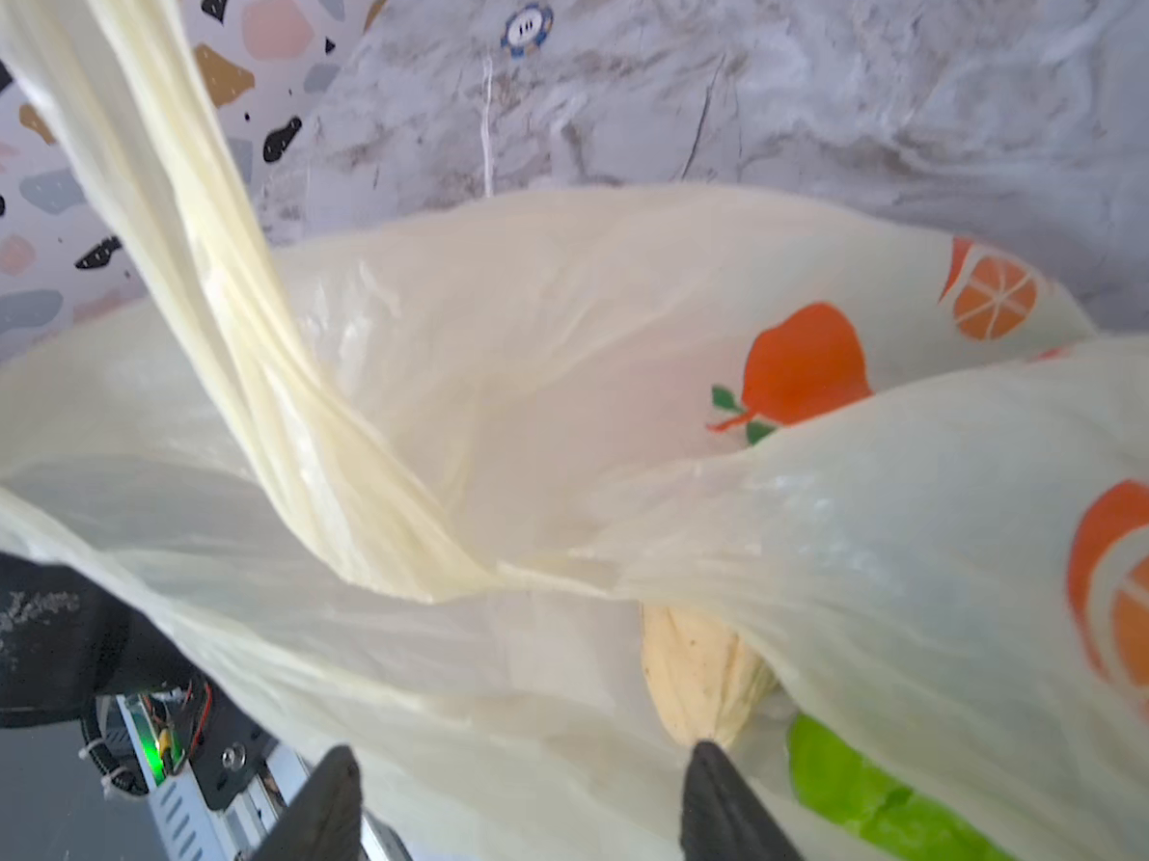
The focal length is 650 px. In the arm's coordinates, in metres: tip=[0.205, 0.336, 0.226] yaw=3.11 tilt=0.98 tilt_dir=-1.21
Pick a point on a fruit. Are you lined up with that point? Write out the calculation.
Fruit: at (904, 812)
Going straight down, the gripper lands at: (767, 731)
Offset right in the image ≈ 0.045 m
Offset up in the image ≈ -0.018 m
Image right, in the arm's axes = (cos(yaw), sin(yaw)) = (cos(3.11), sin(3.11)) = (-1.000, 0.032)
Image up, in the arm's axes = (-sin(yaw), cos(yaw)) = (-0.032, -1.000)
Move = offset right × image right + offset up × image up = 0.045 × (-1.000, 0.032) + (-0.018) × (-0.032, -1.000) = (-0.044, 0.019) m
New position = tip + move = (0.205, 0.336) + (-0.044, 0.019) = (0.161, 0.355) m
Distance to move = √((-0.044)² + 0.019²) = 0.048 m
Lined up (within 0.02 m)? 0.048 ≥ 0.02, so no
